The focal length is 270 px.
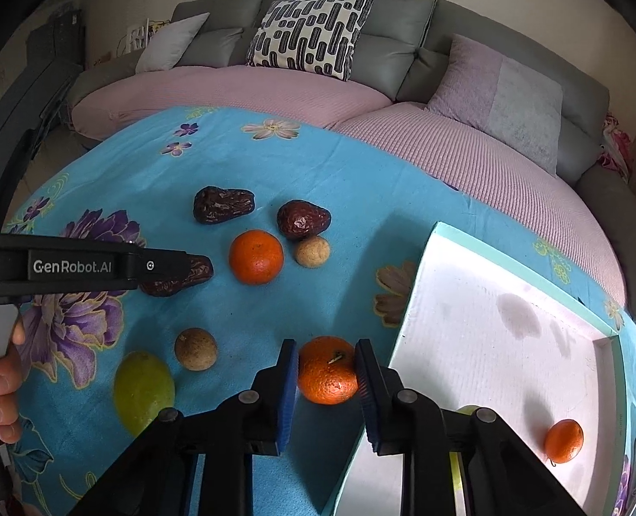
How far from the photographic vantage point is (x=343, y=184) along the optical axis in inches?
10.70

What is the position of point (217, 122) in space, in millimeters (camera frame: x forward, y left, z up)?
(355, 156, 214)

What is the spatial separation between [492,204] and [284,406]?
388 mm

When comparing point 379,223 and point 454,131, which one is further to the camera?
point 454,131

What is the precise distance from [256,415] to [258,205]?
19.8cm

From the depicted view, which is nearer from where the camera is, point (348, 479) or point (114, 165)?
point (348, 479)

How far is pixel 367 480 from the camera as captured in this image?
0.102 meters

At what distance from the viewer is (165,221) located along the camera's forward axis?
21.2cm

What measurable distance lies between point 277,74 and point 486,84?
57.2 cm

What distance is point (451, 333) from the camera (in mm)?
166

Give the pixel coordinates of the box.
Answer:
[416, 293]

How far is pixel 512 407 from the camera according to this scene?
0.128 metres

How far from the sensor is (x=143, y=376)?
10.3 centimetres

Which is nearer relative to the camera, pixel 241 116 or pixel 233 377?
pixel 233 377

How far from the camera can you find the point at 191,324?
0.153m

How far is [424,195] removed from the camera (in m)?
0.278

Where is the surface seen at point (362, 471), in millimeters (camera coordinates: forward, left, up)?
(105, -23, -112)

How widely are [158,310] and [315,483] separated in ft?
0.478

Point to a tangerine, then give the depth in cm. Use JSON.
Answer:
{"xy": [327, 373], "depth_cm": 11.3}
